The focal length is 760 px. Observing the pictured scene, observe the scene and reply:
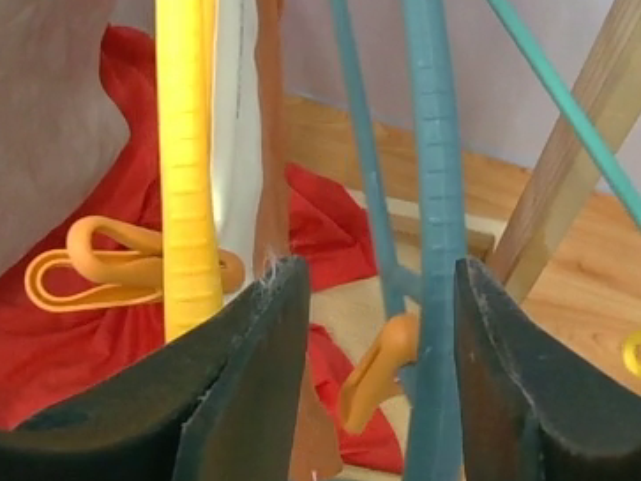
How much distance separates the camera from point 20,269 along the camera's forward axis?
557 millimetres

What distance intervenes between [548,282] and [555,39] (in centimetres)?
21.9

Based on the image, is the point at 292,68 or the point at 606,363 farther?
the point at 292,68

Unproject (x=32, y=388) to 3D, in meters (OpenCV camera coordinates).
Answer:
(-0.191, 0.098, 0.546)

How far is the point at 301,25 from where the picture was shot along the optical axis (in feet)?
2.21

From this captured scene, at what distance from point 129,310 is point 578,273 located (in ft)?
1.27

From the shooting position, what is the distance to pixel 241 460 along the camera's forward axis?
90mm

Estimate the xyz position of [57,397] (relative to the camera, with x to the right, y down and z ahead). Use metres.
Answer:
(-0.174, 0.103, 0.542)

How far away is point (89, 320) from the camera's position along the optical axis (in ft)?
1.93

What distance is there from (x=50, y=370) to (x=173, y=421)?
516 mm

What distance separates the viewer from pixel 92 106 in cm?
52.9

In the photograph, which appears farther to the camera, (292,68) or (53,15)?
(292,68)

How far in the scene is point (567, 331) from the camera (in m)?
0.65

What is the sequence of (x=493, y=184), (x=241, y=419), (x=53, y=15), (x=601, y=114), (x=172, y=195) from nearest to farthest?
(x=241, y=419) < (x=172, y=195) < (x=601, y=114) < (x=53, y=15) < (x=493, y=184)

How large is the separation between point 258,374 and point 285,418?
0.02m

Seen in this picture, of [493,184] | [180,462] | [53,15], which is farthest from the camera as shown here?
[493,184]

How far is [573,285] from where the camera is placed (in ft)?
2.21

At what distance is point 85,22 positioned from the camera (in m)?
0.50

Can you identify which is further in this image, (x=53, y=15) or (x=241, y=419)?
(x=53, y=15)

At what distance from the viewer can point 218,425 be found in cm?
7.9

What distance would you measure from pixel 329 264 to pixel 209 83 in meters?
0.49

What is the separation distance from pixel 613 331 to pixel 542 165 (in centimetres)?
33.9

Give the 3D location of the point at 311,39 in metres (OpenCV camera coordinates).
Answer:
(-0.007, -0.183, 0.685)
